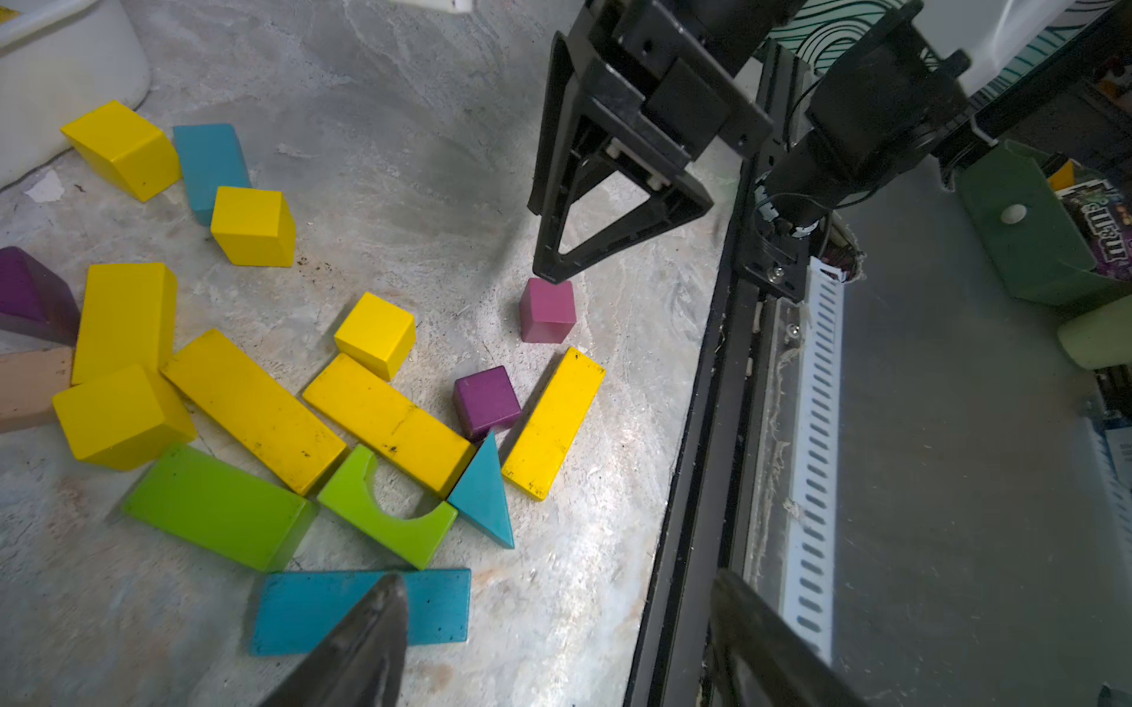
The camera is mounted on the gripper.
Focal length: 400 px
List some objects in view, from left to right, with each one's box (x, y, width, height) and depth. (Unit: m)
1. yellow cube: [52, 364, 145, 107]; 0.167 m
2. yellow cube: [61, 101, 120, 101]; 0.209 m
3. yellow rectangular block: [72, 263, 105, 122]; 0.193 m
4. green rectangular block: [123, 444, 195, 128]; 0.166 m
5. yellow rectangular block: [162, 329, 184, 166]; 0.195 m
6. blue rectangular block: [173, 124, 78, 102]; 0.235 m
7. yellow cube: [211, 186, 86, 81]; 0.213 m
8. blue rectangular block: [251, 569, 220, 87]; 0.174 m
9. yellow rectangular block: [304, 353, 171, 146]; 0.210 m
10. green arch block: [317, 444, 141, 126]; 0.182 m
11. yellow cube: [334, 292, 82, 89]; 0.213 m
12. blue triangular block: [447, 431, 68, 118]; 0.198 m
13. purple cube: [453, 366, 68, 75]; 0.215 m
14. yellow rectangular block: [502, 347, 104, 154]; 0.225 m
15. purple cube: [520, 277, 57, 66]; 0.246 m

